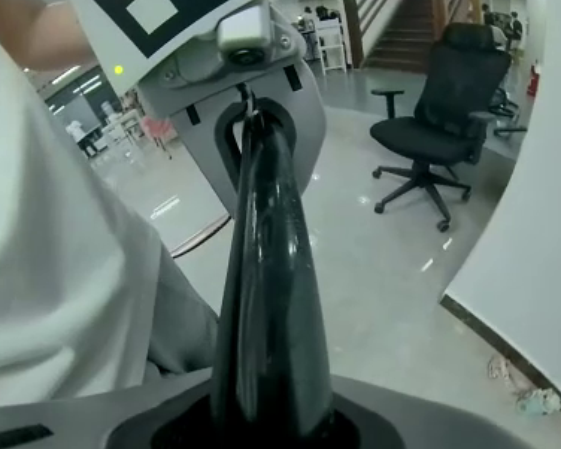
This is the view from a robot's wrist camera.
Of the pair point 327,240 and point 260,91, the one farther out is point 327,240.
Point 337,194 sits 5.3 feet from the camera.
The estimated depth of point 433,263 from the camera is 3.5 feet.
